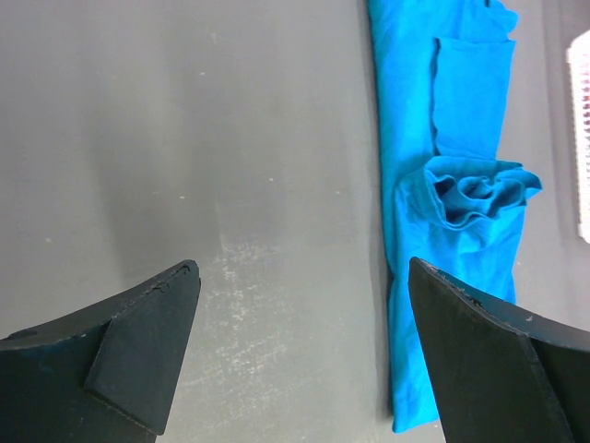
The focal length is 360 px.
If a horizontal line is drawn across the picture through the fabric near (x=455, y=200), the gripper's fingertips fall below it.
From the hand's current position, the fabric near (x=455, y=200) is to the right.
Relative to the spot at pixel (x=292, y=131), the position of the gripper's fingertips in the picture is lower.
